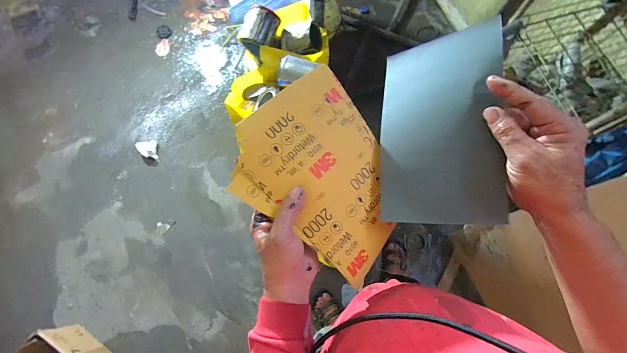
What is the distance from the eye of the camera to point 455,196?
1.151 feet

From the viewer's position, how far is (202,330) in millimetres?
1264

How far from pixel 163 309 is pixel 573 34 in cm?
188.2

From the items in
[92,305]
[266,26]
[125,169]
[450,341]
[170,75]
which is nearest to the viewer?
[450,341]

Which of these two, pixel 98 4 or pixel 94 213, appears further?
pixel 98 4

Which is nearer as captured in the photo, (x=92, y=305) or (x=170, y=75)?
(x=92, y=305)

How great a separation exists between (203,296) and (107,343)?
1.277ft

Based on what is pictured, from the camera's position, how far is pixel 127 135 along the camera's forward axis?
151.0 centimetres

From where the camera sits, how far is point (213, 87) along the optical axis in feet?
5.332

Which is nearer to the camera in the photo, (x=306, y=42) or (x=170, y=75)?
(x=306, y=42)

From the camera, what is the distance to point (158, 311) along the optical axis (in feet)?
4.146

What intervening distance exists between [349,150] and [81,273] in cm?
146.8

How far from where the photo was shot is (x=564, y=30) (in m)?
1.052

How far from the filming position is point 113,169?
143.6cm

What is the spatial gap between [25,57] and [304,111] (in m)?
2.040

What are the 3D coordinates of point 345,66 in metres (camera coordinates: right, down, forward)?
(0.156, -0.536, 1.470)

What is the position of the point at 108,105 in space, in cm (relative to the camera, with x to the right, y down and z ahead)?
(-106.1, -36.7, 155.4)

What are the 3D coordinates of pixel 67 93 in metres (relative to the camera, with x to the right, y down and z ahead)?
(-1.291, -0.436, 1.572)

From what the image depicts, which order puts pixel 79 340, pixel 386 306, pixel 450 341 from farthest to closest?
pixel 79 340
pixel 386 306
pixel 450 341

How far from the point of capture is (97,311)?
126.2cm

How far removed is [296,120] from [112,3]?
1.991m

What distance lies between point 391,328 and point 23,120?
1.989 meters

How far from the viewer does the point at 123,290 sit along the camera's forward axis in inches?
50.97
